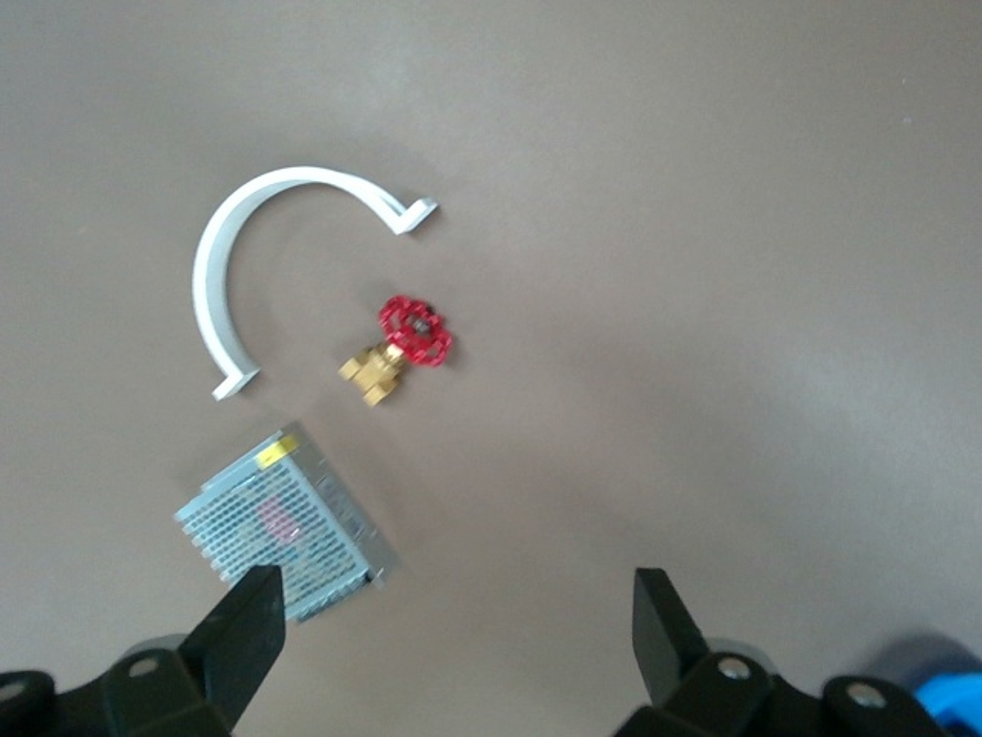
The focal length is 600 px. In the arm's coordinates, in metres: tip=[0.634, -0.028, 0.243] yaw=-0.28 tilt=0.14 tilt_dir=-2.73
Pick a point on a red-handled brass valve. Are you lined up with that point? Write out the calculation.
Red-handled brass valve: pixel (402, 349)
Spot straight below the gripper: (521, 400)
Error right in the image ≈ -0.069 m
Error up in the image ≈ 0.042 m
Image right, in the arm's axes = (cos(yaw), sin(yaw)) = (cos(-0.28), sin(-0.28)) = (0.961, -0.276)
Image up, in the arm's axes = (-sin(yaw), cos(yaw)) = (0.276, 0.961)
Move = error right × image right + error up × image up = -0.069 × (0.961, -0.276) + 0.042 × (0.276, 0.961) = (-0.055, 0.059) m
Target = tip + move = (0.634, -0.028) + (-0.055, 0.059) = (0.579, 0.031) m
Length of the move = √((-0.055)² + 0.059²) = 0.081 m
Lined up (within 0.02 m)? 0.081 ≥ 0.02, so no
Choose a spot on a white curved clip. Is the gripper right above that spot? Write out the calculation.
White curved clip: pixel (215, 260)
Spot straight below the gripper: (521, 400)
Error right in the image ≈ -0.204 m
Error up in the image ≈ 0.098 m
Image right, in the arm's axes = (cos(yaw), sin(yaw)) = (cos(-0.28), sin(-0.28)) = (0.961, -0.276)
Image up, in the arm's axes = (-sin(yaw), cos(yaw)) = (0.276, 0.961)
Move = error right × image right + error up × image up = -0.204 × (0.961, -0.276) + 0.098 × (0.276, 0.961) = (-0.169, 0.150) m
Target = tip + move = (0.634, -0.028) + (-0.169, 0.150) = (0.465, 0.122) m
Length of the move = √((-0.169)² + 0.150²) = 0.226 m
Lined up (within 0.02 m)? 0.226 ≥ 0.02, so no
